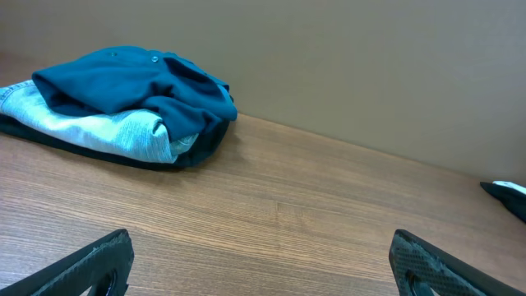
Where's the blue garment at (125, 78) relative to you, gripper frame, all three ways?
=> left 180 mm; up 2 mm; forward 279 mm
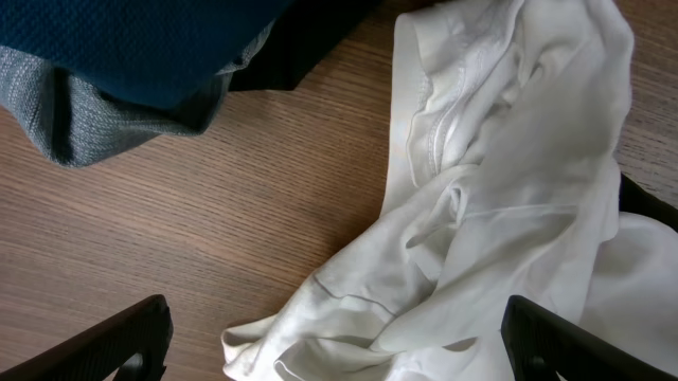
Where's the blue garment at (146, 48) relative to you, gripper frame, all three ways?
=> left 45 mm; up 67 mm; forward 16 mm
